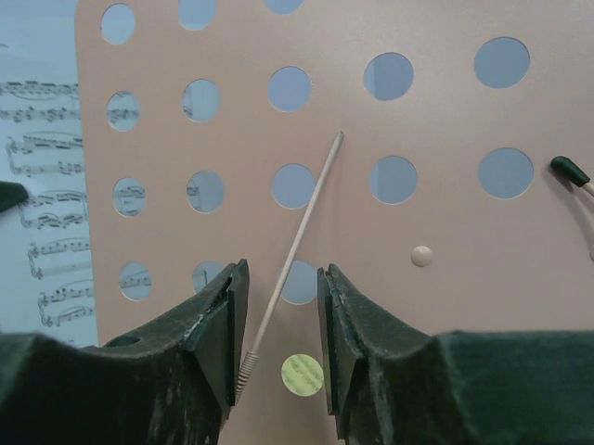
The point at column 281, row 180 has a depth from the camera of 6.4 inches.
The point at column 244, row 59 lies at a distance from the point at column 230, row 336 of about 4.9 inches.
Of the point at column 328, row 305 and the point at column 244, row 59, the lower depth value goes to the point at column 328, row 305.
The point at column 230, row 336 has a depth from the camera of 4.6 inches.
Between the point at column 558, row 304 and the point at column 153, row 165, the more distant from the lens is the point at column 153, row 165.
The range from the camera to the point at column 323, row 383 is 6.4 inches.
